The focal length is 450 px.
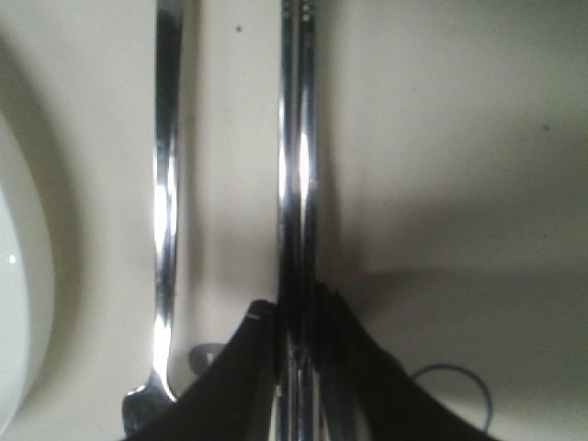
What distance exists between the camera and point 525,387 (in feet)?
0.387

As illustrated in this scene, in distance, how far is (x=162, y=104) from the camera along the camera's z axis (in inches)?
4.80

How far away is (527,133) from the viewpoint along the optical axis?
10.4cm

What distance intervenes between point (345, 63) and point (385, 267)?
5.3 centimetres

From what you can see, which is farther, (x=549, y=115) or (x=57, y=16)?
(x=57, y=16)

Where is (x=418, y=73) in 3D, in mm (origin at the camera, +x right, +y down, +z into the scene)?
(30, -32, 107)

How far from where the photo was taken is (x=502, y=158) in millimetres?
106

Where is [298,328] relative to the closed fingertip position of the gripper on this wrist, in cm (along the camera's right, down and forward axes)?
(-0.1, 0.1, 0.9)

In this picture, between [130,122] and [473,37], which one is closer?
[473,37]

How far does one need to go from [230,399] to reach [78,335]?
0.104m

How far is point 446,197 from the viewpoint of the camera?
11.2 cm

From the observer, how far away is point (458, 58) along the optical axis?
10.4 cm

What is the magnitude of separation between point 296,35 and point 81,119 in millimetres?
68

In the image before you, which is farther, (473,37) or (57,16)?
(57,16)

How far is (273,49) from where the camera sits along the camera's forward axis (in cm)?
11.4

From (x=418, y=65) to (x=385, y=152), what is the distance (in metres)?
0.021

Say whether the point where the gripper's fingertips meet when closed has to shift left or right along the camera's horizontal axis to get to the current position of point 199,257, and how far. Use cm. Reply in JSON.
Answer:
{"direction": "left", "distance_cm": 3.0}

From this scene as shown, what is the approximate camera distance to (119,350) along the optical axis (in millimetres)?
151

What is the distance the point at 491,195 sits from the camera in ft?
0.357

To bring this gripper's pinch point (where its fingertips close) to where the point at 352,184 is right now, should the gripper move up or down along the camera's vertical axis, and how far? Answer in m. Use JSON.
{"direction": "up", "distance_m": 0.039}

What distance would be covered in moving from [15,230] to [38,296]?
0.023 metres

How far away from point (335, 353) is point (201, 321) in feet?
0.205

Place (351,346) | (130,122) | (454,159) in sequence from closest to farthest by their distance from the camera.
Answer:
(351,346) < (454,159) < (130,122)

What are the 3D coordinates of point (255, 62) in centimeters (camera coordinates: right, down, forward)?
(-0.9, -3.8, 11.6)

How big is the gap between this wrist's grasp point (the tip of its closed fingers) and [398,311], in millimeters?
27

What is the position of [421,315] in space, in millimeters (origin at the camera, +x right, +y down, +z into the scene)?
(35, 28, 121)

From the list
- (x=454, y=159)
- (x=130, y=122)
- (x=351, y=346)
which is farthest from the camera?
(x=130, y=122)
